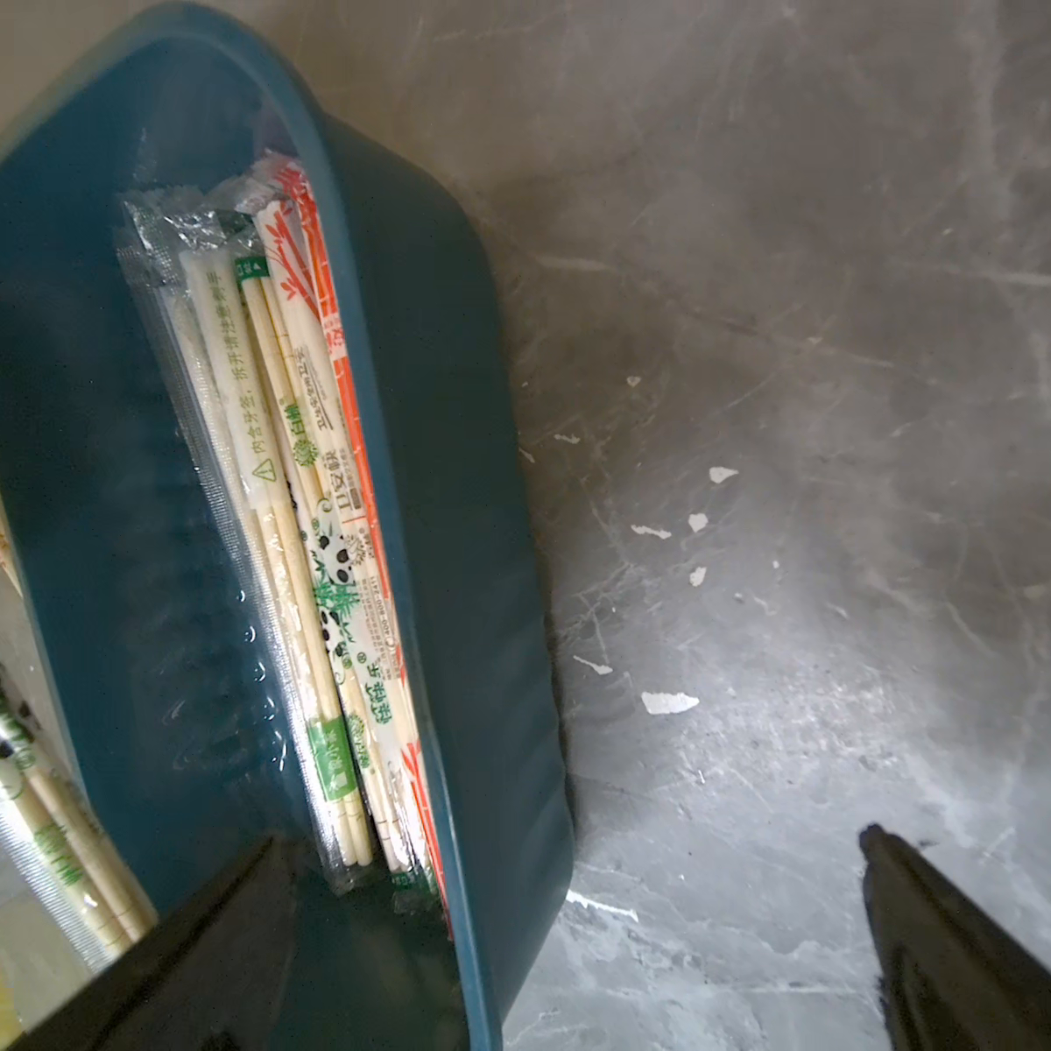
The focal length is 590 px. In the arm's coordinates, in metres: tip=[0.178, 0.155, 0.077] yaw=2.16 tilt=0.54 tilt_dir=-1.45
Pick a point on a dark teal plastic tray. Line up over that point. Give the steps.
Dark teal plastic tray: pixel (170, 107)
Spot straight below the gripper: (688, 673)
Offset right in the image: about -0.114 m
Offset up in the image: about 0.127 m
Image right, in the arm's axes = (cos(yaw), sin(yaw)) = (cos(2.16), sin(2.16)) = (-0.556, 0.831)
Image up, in the arm's axes = (-sin(yaw), cos(yaw)) = (-0.831, -0.556)
Move = offset right * image right + offset up * image up = -0.114 * (-0.556, 0.831) + 0.127 * (-0.831, -0.556) = (-0.042, -0.165) m
Target = tip + move = (0.178, 0.155) + (-0.042, -0.165) = (0.136, -0.010) m
Distance to move = sqrt((-0.042)^2 + (-0.165)^2) = 0.170 m
Lined up before the move (within 0.02 m)? 0.170 >= 0.02, so no
